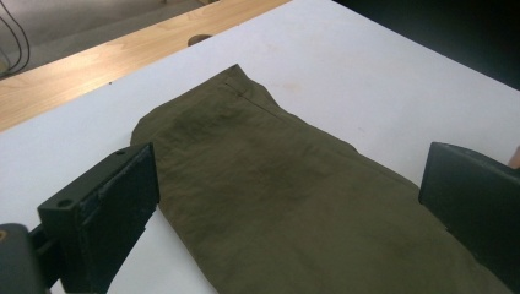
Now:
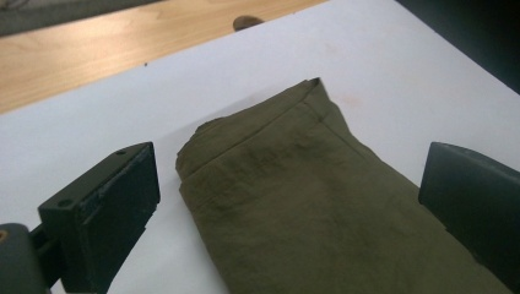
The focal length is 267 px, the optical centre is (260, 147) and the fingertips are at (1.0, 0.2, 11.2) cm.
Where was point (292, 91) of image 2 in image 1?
[216, 77]
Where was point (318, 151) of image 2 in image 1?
[239, 118]
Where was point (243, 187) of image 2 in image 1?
[178, 151]
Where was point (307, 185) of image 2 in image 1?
[232, 145]
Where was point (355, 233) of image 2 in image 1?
[278, 178]
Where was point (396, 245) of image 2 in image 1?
[316, 184]
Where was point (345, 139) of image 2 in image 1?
[263, 106]
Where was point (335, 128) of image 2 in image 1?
[254, 99]
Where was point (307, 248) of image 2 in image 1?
[238, 194]
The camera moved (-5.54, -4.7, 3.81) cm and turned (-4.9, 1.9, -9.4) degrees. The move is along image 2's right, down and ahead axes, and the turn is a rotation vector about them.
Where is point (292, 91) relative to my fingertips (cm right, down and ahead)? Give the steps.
In image 1: (216, 77)
Lens distortion: small
With the camera's turn undone = (216, 77) rotated by (4.9, -1.9, 9.4) degrees = (220, 44)
Disparity in x = 220 - 292 = -72 px
Pixels from centre = 220 - 260 = -40 px
Depth = (focal length * move right - pixels from centre * move ahead) / disparity = (267 * (-5.54) - (-40) * 3.81) / (-72) = (-1479.18 - (-152.4)) / (-72) = -1326.78 / (-72) = 18.4 cm
Right of the camera = (x - centre x) * depth / focal length = (292 - 260) * 18.4 / 267 = 2.2 cm
Down from the camera = (y - centre y) * depth / focal length = (91 - 147) * 18.4 / 267 = -3.9 cm
Offset = (right, down, depth) - fingertips = (2.2, -3.9, 18.4) - (1.0, 0.2, 11.2) = (1.2, -4.1, 7.2) cm
Between the fingers? no
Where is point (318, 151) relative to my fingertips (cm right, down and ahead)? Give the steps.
In image 1: (239, 118)
Lens distortion: small
With the camera's turn undone = (239, 118) rotated by (4.9, -1.9, 9.4) degrees = (237, 91)
Disparity in x = 237 - 318 = -81 px
Pixels from centre = 237 - 260 = -23 px
Depth = (focal length * move right - pixels from centre * move ahead) / disparity = (267 * (-5.54) - (-23) * 3.81) / (-81) = (-1479.18 - (-87.63)) / (-81) = -1391.55 / (-81) = 17.2 cm
Right of the camera = (x - centre x) * depth / focal length = (318 - 260) * 17.2 / 267 = 3.7 cm
Down from the camera = (y - centre y) * depth / focal length = (151 - 147) * 17.2 / 267 = 0.3 cm
Offset = (right, down, depth) - fingertips = (3.7, 0.3, 17.2) - (1.0, 0.2, 11.2) = (2.7, 0.1, 6.0) cm
Between the fingers? no
